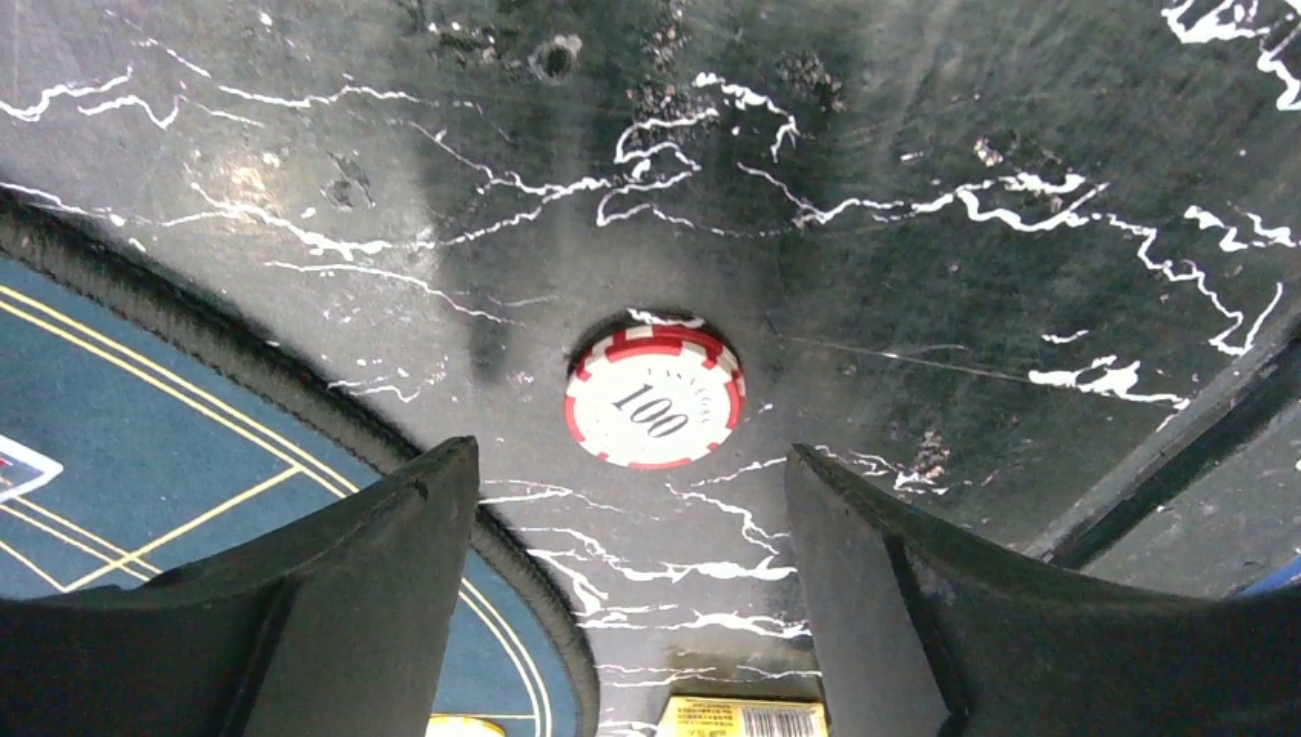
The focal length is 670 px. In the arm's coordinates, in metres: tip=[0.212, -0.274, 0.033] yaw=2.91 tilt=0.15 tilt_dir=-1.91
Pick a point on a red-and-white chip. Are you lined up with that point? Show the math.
Red-and-white chip: pixel (657, 384)
Spot straight below the gripper: (627, 433)
Gap right in the picture ≈ 0.007 m
Gap up in the picture ≈ 0.016 m
Picture right, in the arm's axes = (cos(yaw), sin(yaw)) = (cos(2.91), sin(2.91)) = (-0.973, 0.230)
Picture up, in the arm's axes = (-sin(yaw), cos(yaw)) = (-0.230, -0.973)
Move = gap right × picture right + gap up × picture up = 0.007 × (-0.973, 0.230) + 0.016 × (-0.230, -0.973) = (-0.010, -0.014) m
Target = tip + move = (0.212, -0.274) + (-0.010, -0.014) = (0.202, -0.288) m
Distance to move = √((-0.010)² + (-0.014)²) = 0.017 m
Lined up (within 0.02 m)? 0.017 < 0.02, so yes
